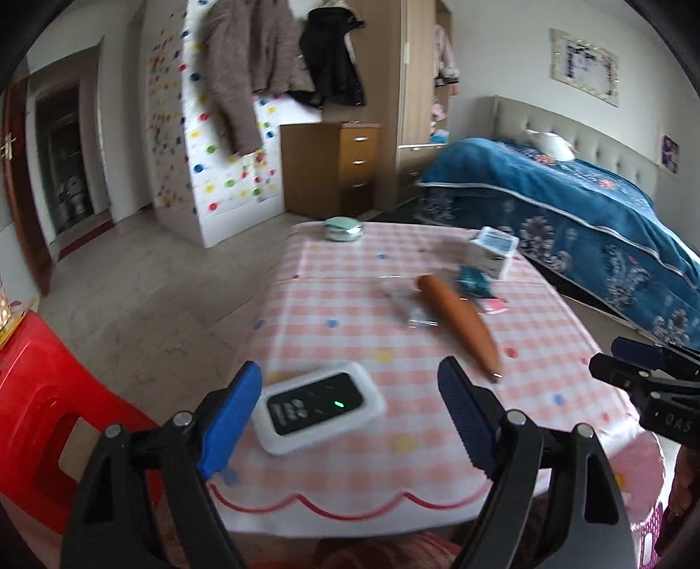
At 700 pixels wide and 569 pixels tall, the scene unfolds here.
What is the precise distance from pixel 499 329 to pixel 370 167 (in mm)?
1502

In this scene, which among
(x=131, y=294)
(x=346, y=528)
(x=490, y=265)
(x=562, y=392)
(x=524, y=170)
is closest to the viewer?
(x=346, y=528)

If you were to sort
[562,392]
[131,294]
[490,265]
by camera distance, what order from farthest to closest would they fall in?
[131,294], [490,265], [562,392]

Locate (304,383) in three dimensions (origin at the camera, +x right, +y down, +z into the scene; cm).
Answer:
(-3.4, 6.8, 19.9)

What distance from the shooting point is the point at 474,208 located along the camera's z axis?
618mm

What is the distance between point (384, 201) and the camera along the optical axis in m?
1.691

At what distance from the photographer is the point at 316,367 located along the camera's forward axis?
23.3 cm

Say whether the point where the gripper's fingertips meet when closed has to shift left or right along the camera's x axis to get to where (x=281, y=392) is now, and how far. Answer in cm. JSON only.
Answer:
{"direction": "left", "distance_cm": 5.1}

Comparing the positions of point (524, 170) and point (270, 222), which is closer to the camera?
point (524, 170)

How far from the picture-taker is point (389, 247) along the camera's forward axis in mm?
425

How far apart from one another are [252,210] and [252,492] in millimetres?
1556

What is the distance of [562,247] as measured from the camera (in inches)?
20.18

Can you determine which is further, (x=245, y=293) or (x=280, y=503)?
(x=245, y=293)

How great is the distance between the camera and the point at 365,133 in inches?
53.30

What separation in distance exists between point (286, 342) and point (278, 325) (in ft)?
0.088

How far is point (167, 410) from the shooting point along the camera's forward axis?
587 mm

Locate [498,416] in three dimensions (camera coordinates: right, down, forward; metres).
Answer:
(0.047, 0.038, 0.070)

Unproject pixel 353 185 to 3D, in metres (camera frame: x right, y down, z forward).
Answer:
(0.028, -0.643, 1.481)

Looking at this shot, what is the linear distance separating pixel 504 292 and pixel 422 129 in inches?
71.25

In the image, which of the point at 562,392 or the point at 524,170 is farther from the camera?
the point at 524,170

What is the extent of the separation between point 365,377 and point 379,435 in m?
0.048

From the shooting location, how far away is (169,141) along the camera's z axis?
1.035 m

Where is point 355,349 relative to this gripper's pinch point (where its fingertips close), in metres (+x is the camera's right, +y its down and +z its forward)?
(0.006, 0.016, 0.122)

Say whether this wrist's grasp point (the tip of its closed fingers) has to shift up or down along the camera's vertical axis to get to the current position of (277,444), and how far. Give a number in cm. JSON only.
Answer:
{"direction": "down", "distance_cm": 6.6}

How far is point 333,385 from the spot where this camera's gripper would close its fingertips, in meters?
0.077

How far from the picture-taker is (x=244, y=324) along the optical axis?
88.4 centimetres

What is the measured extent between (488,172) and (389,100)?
1192 millimetres
